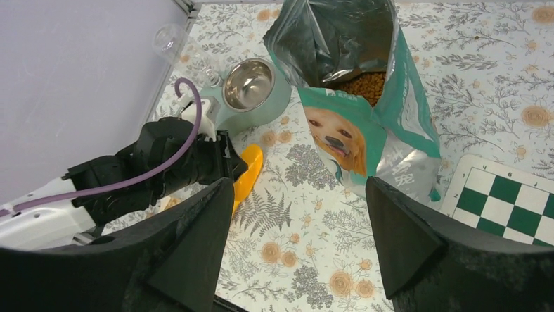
Would you say the bag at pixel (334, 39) is less than 400 mm from the gripper's fingertips?
yes
